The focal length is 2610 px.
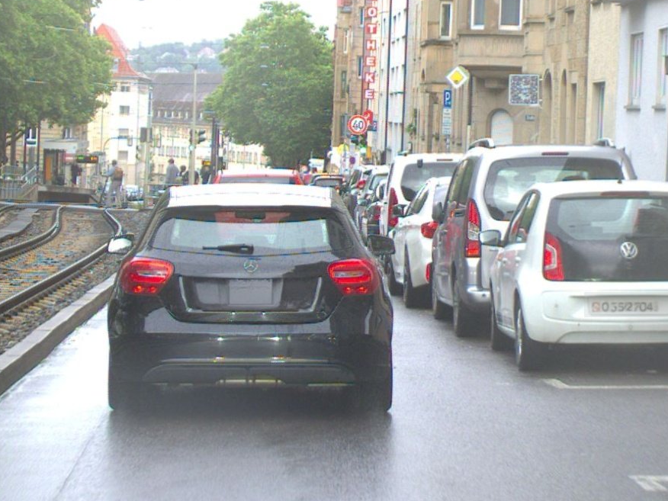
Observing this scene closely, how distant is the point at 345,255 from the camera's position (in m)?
15.4

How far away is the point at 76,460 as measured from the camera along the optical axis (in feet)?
44.2

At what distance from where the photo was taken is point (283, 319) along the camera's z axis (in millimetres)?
15372

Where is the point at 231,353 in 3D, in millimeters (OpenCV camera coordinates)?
(-601, 600, 15342)

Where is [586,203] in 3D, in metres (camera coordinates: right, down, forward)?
(1.91, -0.35, 19.75)

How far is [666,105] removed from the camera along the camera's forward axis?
45.0 meters

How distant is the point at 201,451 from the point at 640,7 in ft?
119

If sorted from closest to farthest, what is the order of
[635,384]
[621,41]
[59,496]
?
[59,496] < [635,384] < [621,41]

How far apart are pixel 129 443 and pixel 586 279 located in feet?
20.2

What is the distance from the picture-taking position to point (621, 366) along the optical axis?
1993cm

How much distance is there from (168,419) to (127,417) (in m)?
0.24

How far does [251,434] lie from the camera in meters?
15.2

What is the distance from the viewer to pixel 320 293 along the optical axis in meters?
15.1

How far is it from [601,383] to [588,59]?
37.9 metres

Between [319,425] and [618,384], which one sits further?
[618,384]

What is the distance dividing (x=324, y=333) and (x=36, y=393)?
8.63ft

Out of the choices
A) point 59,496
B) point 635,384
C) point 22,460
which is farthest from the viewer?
point 635,384

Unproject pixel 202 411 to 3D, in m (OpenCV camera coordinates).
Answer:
(-0.78, 0.95, 15.60)

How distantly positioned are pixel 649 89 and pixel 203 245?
32.7m

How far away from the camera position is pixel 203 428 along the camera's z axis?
15.3 meters

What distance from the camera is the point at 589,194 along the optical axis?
1987cm

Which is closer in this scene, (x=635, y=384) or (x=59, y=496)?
(x=59, y=496)

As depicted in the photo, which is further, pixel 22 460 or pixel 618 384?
pixel 618 384
